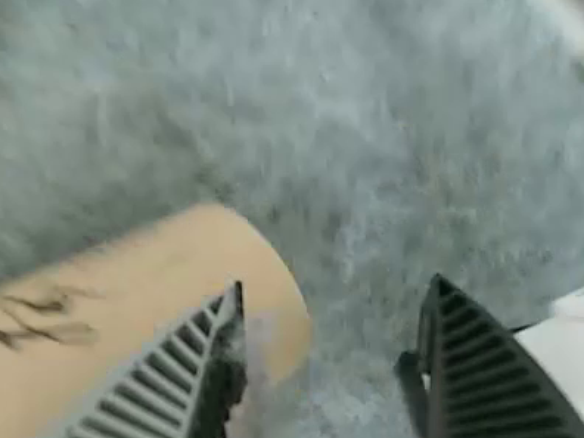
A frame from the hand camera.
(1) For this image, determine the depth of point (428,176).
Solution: Approx. 0.228m
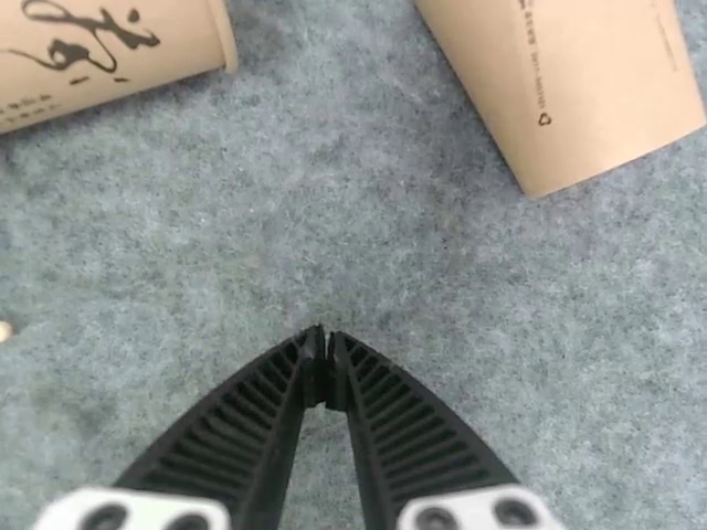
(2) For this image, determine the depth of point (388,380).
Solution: Approx. 0.109m
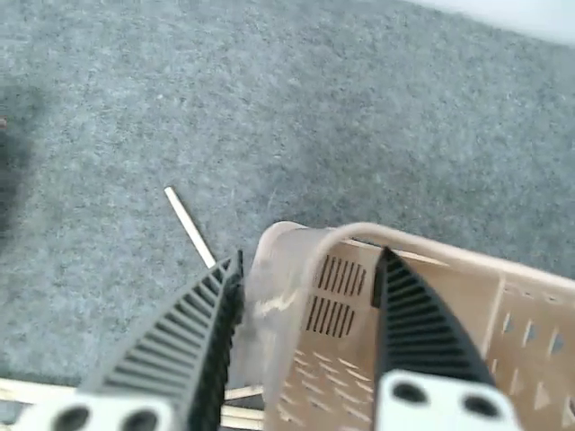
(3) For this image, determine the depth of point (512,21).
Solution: Approx. 0.296m
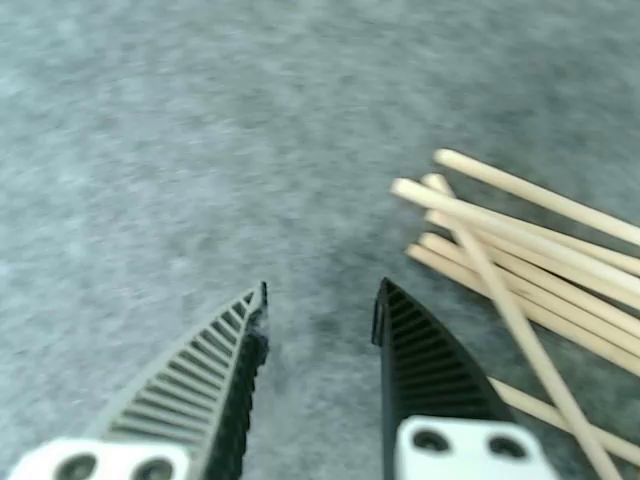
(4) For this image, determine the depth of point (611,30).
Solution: Approx. 0.143m
